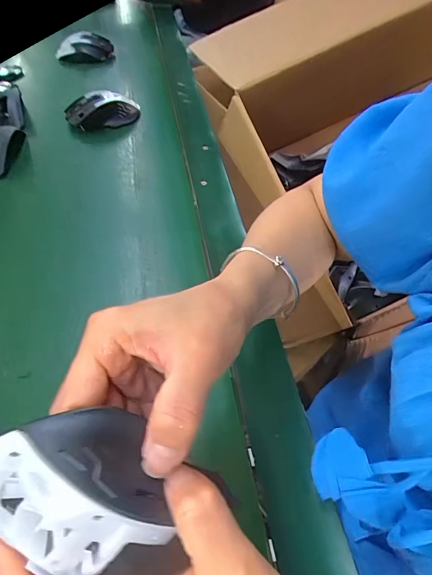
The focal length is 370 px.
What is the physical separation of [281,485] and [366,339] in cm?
28.9

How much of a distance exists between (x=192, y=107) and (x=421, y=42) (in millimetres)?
388

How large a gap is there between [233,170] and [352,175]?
30.9cm

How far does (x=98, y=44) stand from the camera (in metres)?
0.746

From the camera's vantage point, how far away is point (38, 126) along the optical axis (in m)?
0.586

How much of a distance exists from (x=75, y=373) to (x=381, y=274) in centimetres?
21.8

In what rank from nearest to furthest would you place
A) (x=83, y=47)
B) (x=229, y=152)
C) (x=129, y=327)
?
(x=129, y=327)
(x=229, y=152)
(x=83, y=47)

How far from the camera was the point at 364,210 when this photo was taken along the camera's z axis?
0.266 metres

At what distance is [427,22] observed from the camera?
58.7cm

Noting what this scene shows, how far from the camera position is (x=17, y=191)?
49.1 centimetres

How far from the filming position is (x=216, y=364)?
16.2 cm

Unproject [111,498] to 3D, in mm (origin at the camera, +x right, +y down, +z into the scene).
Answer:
(-39, 79, 139)

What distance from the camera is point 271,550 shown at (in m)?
0.252

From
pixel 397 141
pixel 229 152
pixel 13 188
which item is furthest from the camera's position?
pixel 229 152

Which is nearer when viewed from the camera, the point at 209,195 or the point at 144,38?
the point at 209,195

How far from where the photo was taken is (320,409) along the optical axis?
464 millimetres

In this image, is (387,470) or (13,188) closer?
(387,470)

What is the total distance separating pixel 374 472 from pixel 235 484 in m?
0.137

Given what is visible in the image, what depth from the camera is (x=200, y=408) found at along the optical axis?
0.154 m

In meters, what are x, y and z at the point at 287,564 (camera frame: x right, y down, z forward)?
(0.047, 0.184, 0.247)

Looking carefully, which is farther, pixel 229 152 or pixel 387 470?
pixel 229 152

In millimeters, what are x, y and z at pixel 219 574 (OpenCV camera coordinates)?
(1, 102, 132)

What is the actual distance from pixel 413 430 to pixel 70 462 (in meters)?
0.196
